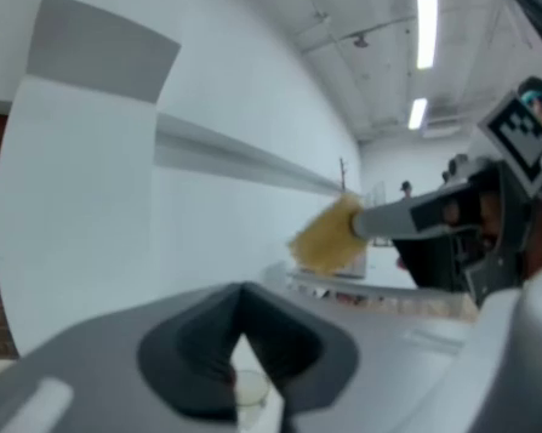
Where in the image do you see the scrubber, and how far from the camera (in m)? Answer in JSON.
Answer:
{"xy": [329, 235], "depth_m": 0.167}

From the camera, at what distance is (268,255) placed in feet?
4.06

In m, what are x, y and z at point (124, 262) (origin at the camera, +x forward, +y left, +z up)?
(0.387, 0.377, -0.135)

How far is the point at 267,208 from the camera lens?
1.22 m

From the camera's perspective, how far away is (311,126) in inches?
63.35

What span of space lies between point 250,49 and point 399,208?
4.221ft

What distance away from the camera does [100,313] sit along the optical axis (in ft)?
1.07

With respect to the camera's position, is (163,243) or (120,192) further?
(163,243)

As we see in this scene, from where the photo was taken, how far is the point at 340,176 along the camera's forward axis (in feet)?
8.09

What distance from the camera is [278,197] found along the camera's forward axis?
134.0 cm

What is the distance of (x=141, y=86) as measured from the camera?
0.36 meters

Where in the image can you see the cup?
[249,391]

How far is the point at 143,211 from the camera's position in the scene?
428 mm

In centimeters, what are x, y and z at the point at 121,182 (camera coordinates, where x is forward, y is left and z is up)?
(37.3, 38.4, 8.0)

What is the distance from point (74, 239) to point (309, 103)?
6.650 ft

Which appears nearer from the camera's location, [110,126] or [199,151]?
[110,126]

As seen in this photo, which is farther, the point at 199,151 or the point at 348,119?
the point at 348,119

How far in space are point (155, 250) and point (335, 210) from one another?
2.217ft

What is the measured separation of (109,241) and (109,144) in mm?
254
